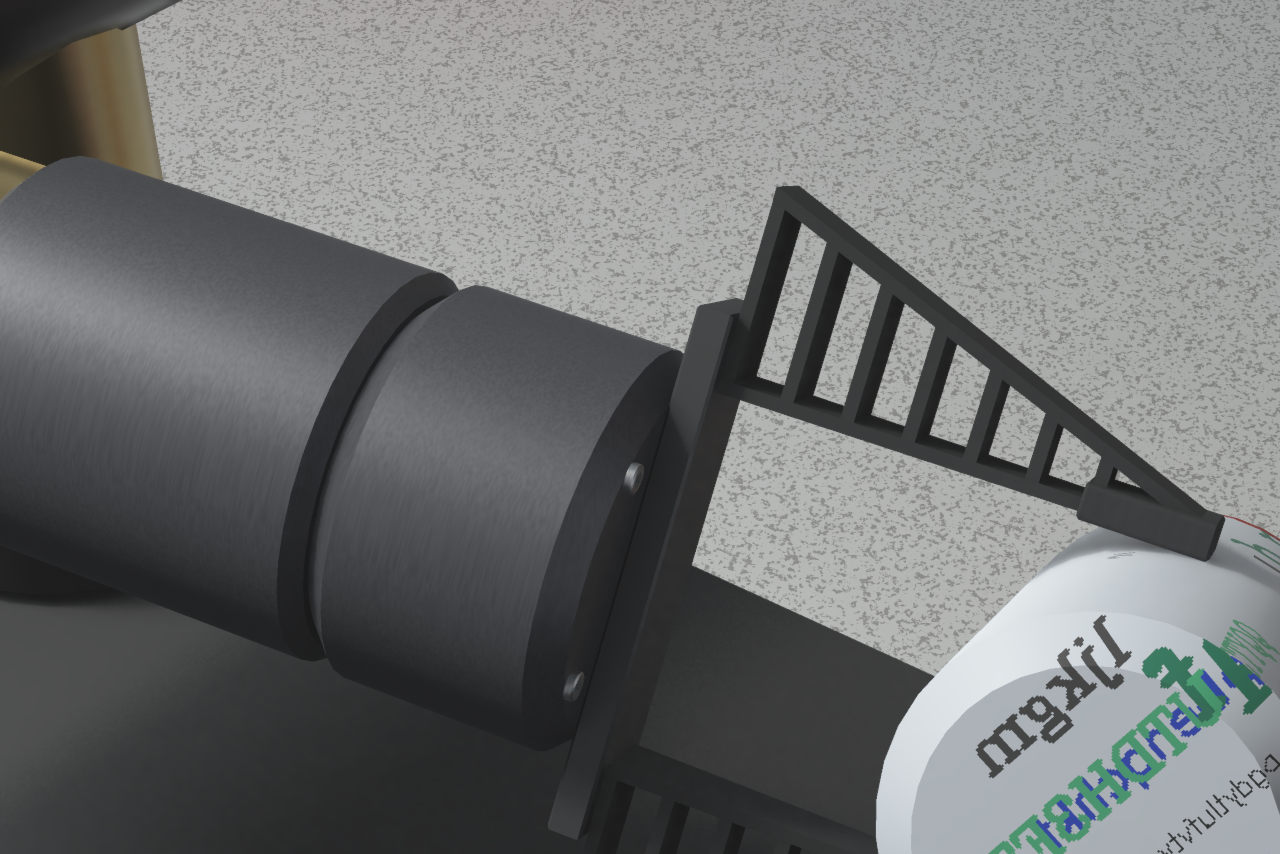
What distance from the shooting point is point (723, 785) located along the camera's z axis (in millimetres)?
422

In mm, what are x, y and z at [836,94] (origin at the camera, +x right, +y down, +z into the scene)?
(145, -245, 1920)

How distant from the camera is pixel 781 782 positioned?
22.01 inches

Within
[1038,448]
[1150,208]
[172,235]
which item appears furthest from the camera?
[1150,208]

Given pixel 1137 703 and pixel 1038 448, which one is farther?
pixel 1038 448

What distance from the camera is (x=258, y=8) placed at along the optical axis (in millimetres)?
2024

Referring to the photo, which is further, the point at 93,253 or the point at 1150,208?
the point at 1150,208

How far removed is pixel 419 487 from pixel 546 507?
2.0cm

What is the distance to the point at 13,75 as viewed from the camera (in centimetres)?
53.2

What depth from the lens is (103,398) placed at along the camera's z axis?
16.06 inches

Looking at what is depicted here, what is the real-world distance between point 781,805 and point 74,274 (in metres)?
0.142

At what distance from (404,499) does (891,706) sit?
20.9cm

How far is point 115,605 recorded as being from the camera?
0.603 metres

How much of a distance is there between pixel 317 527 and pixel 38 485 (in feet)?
0.159

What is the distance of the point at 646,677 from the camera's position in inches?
16.65

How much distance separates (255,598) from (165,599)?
0.022 meters

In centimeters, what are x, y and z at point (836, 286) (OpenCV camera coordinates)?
(3.1, -2.2, 40.5)

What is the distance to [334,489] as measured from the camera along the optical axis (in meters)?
0.399

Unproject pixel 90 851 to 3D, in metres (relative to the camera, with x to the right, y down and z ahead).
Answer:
(-0.116, 0.089, 0.549)

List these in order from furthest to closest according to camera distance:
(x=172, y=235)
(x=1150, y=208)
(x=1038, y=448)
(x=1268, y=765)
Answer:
(x=1150, y=208) → (x=172, y=235) → (x=1038, y=448) → (x=1268, y=765)

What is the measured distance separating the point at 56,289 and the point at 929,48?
5.257ft

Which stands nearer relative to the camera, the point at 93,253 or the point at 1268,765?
the point at 1268,765

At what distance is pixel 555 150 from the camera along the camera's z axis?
1.874 meters
